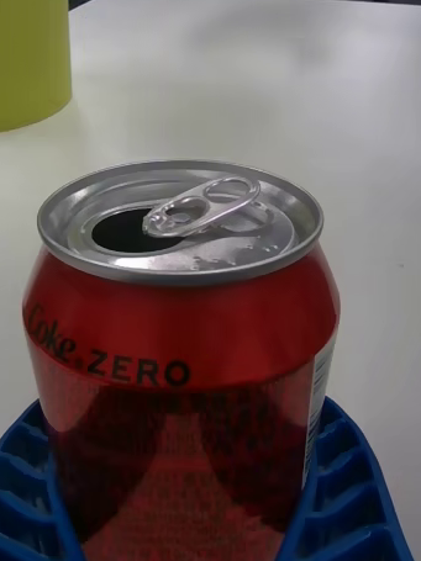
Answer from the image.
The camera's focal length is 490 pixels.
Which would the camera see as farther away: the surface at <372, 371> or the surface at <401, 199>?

the surface at <401, 199>

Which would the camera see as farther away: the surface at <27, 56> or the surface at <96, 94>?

the surface at <96, 94>

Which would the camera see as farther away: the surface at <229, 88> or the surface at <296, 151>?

the surface at <229, 88>

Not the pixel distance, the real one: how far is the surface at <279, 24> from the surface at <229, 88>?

10.8 in

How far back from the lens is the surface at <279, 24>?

26.9 in

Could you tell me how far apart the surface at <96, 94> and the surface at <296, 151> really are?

8.5 in

